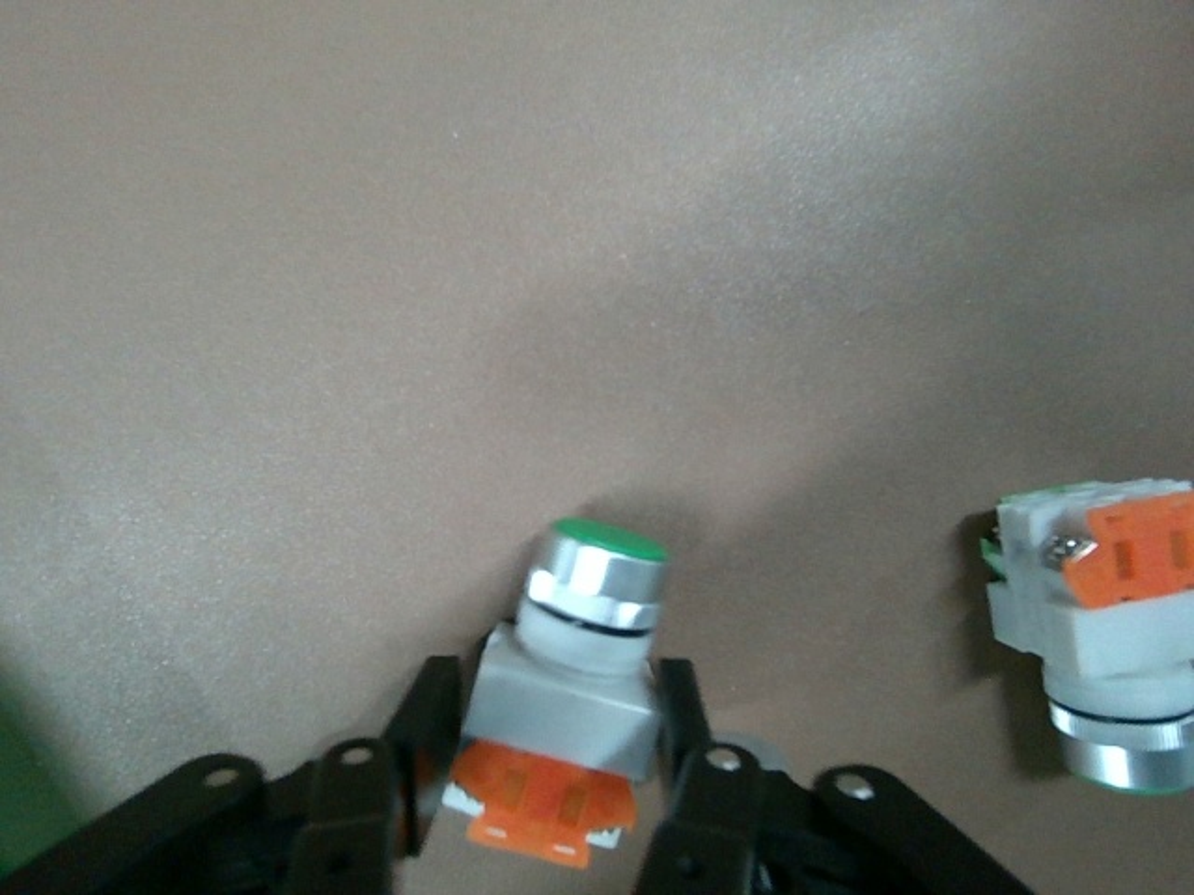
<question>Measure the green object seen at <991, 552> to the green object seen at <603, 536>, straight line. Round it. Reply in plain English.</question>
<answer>It comes to 4 inches.</answer>
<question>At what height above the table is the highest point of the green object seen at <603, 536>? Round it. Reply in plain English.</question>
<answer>Its top is 1 inch up.</answer>
